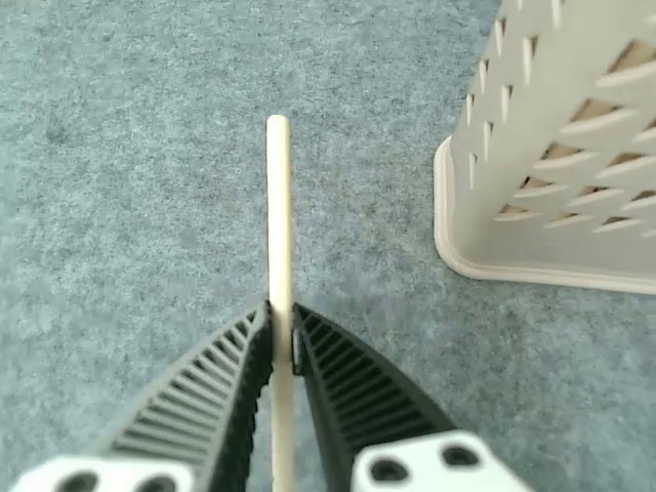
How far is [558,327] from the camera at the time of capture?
181mm

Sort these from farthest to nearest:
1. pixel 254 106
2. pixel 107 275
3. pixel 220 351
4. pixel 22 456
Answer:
pixel 254 106, pixel 107 275, pixel 22 456, pixel 220 351

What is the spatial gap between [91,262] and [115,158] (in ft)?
0.178

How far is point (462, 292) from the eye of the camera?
18.8cm

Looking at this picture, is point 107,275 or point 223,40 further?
point 223,40

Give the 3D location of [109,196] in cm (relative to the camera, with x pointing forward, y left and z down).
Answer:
(21.1, 9.9, -2.3)

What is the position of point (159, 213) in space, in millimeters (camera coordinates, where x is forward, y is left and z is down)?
(206, 74, -15)

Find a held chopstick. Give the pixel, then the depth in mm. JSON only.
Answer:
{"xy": [277, 215], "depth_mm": 122}

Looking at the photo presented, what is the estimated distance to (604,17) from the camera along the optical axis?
0.085 m

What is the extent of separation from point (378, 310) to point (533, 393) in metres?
0.064

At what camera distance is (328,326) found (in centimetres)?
11.4

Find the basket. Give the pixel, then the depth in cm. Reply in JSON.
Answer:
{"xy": [552, 154], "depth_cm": 12.0}

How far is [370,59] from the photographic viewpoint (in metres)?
0.245

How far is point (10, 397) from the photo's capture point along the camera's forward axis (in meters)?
0.172

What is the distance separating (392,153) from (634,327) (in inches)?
4.85

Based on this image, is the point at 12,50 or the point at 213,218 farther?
the point at 12,50

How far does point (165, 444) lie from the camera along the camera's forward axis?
79 millimetres

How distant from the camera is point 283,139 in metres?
0.122

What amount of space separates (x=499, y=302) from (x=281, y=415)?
0.337ft
